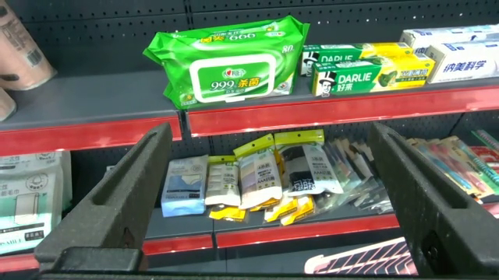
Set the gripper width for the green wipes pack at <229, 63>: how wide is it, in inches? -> 4.0 in
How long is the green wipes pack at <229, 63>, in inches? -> 7.0 in
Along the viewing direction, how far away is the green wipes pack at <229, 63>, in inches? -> 12.8 in
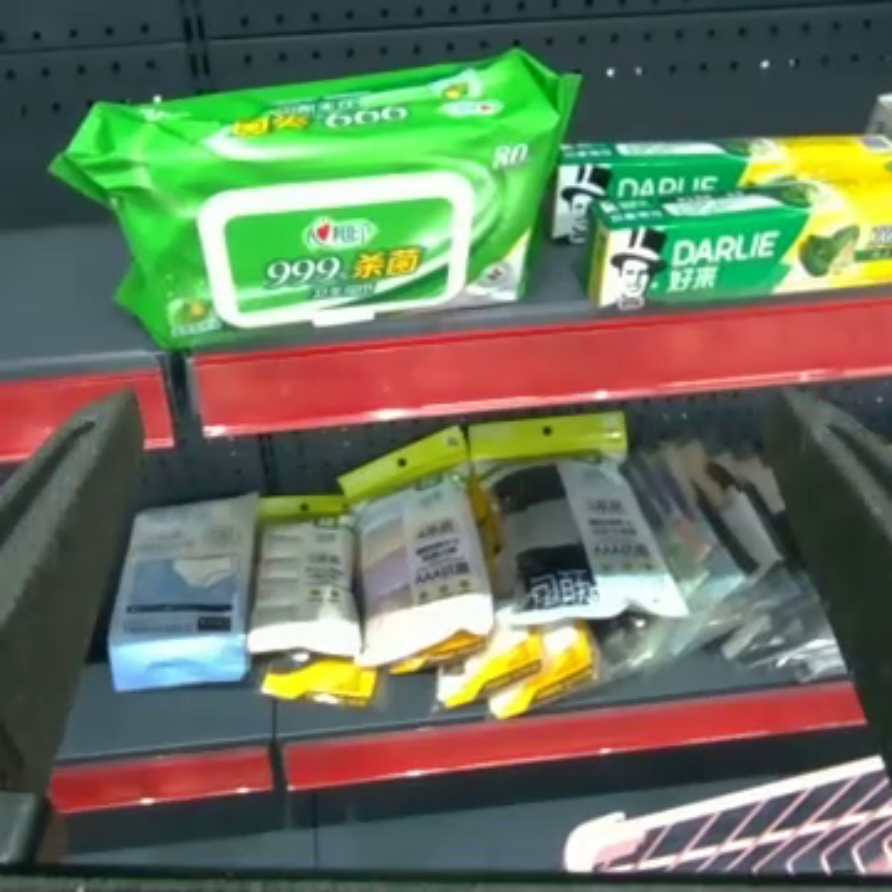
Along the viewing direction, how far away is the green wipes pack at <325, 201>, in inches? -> 12.7 in
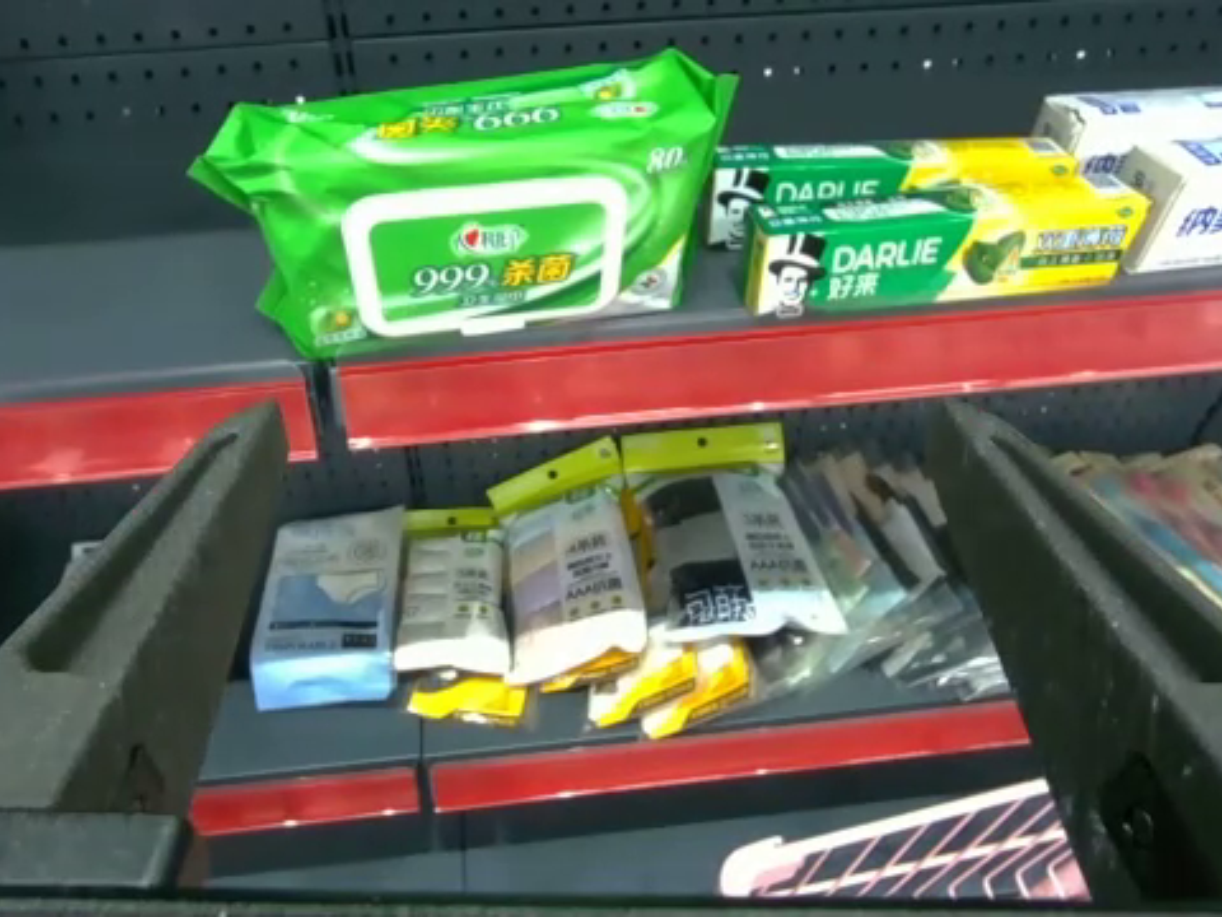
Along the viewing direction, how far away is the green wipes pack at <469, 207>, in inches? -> 12.6 in
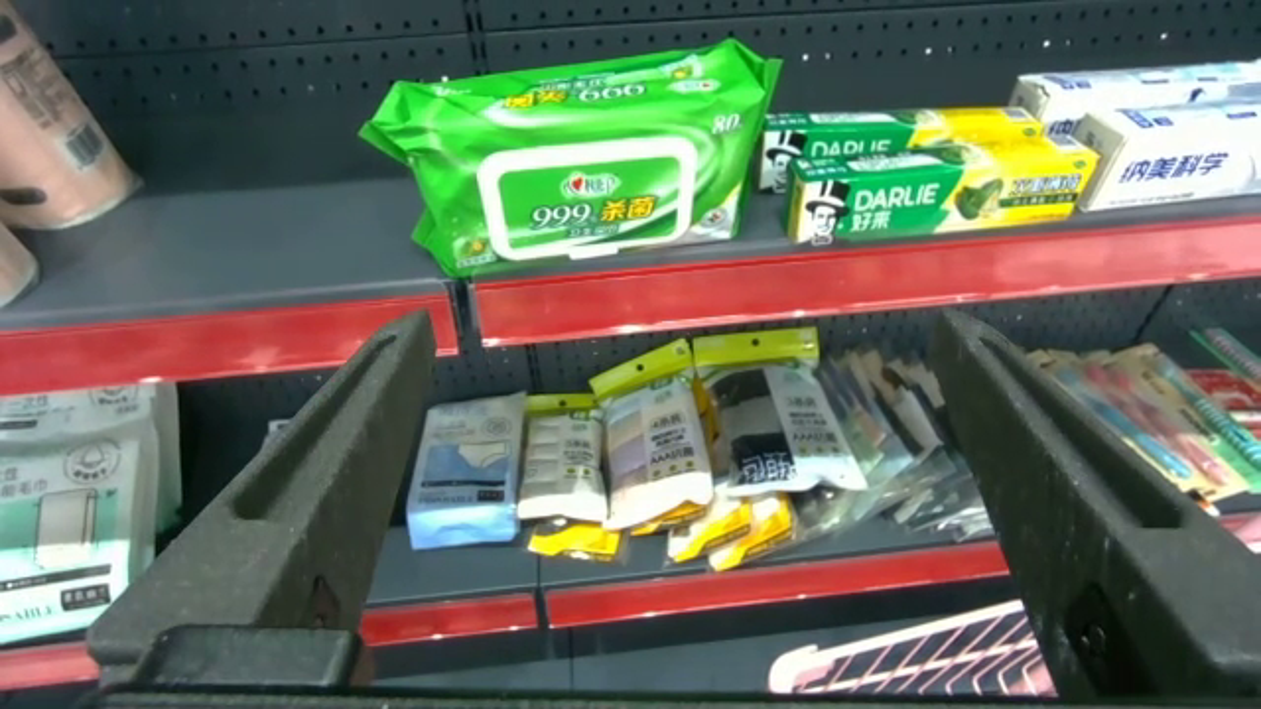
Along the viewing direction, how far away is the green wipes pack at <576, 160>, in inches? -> 12.7 in
